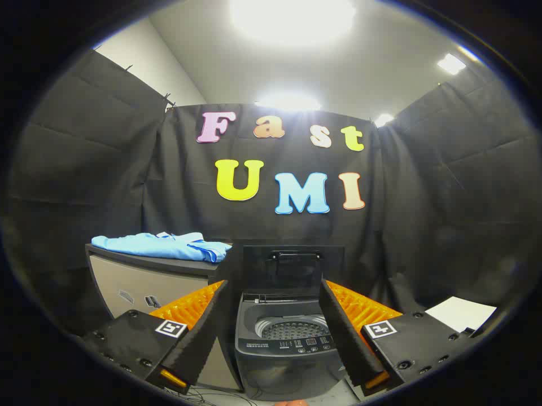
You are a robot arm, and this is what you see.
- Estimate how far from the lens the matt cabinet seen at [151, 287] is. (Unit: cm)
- 27.9 centimeters
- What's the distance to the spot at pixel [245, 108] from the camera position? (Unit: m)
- 1.181 meters
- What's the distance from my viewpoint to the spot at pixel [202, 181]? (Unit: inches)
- 41.7 inches
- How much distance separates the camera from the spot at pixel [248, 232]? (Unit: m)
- 1.059 meters
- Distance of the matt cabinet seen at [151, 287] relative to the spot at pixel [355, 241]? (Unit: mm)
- 1137 millimeters
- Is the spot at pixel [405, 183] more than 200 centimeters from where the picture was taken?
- no
